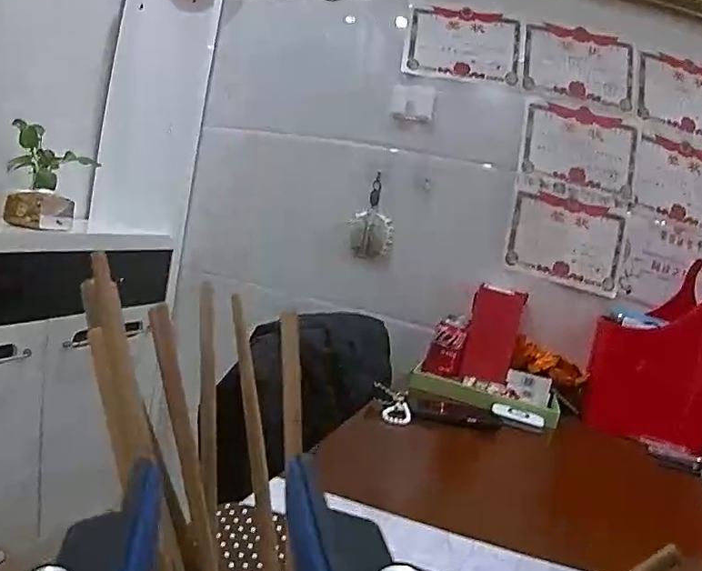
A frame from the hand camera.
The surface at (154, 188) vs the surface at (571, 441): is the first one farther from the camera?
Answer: Yes.
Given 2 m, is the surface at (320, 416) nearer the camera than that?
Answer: Yes.
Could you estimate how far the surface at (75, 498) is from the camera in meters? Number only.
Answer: 1.21
